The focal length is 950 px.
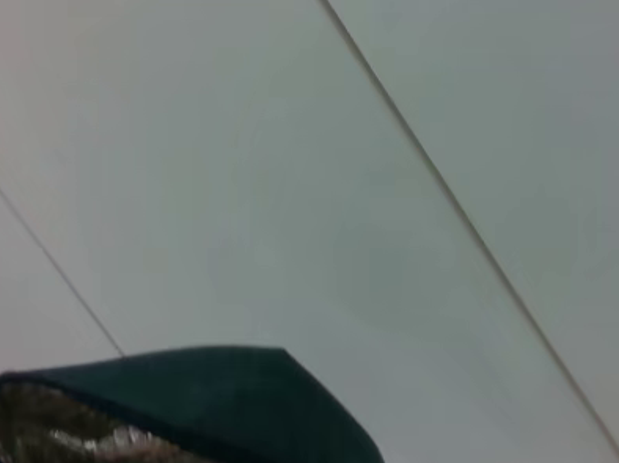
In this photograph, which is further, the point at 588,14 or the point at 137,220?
the point at 137,220

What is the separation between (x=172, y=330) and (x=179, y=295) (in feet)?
0.118

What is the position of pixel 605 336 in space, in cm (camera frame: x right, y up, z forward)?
(14.1, -5.0, 44.4)

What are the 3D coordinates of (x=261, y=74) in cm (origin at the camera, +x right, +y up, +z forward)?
(-2.5, 8.2, 49.8)

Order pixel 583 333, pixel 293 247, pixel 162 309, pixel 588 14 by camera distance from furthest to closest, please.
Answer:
1. pixel 162 309
2. pixel 293 247
3. pixel 583 333
4. pixel 588 14

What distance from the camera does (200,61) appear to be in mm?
520

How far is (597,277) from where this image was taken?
43.1 cm

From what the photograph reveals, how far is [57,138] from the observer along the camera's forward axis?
633 mm

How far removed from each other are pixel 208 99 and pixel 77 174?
148 millimetres

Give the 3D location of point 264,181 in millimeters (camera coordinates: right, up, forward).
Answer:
(-25, 28, 534)

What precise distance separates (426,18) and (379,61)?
1.41 inches

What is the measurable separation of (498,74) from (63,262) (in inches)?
15.59

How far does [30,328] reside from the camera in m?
0.775

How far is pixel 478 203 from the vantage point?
17.79 inches

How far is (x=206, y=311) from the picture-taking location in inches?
24.57

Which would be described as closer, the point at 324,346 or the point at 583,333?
the point at 583,333

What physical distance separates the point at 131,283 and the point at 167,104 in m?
0.158

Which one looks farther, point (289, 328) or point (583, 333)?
point (289, 328)

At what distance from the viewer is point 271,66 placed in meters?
0.491

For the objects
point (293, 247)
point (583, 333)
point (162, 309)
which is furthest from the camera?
point (162, 309)

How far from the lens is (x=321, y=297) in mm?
551

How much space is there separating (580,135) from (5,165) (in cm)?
43.1

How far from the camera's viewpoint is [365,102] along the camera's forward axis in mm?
465
